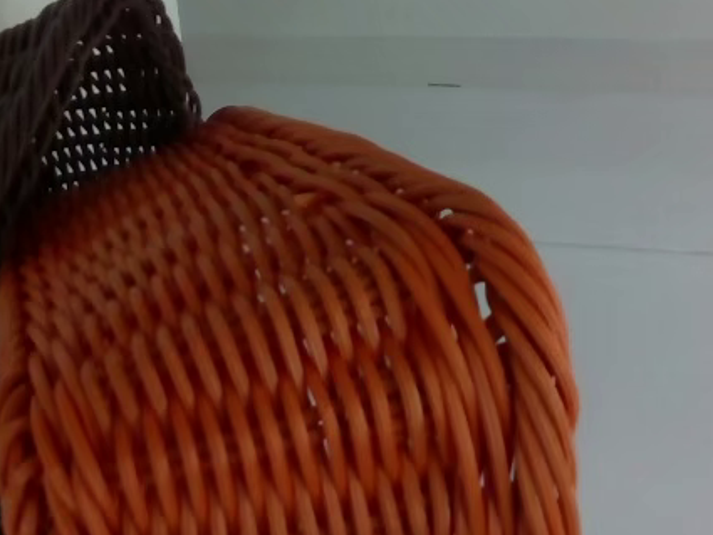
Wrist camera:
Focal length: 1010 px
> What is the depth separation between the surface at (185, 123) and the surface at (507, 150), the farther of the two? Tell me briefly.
607mm farther.
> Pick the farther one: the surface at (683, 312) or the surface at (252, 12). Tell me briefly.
I'd go with the surface at (252, 12).
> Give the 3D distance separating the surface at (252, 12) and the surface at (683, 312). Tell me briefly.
My estimate is 635mm.
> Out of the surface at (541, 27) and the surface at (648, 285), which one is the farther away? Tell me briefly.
The surface at (541, 27) is the farther one.
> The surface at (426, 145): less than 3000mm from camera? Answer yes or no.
yes
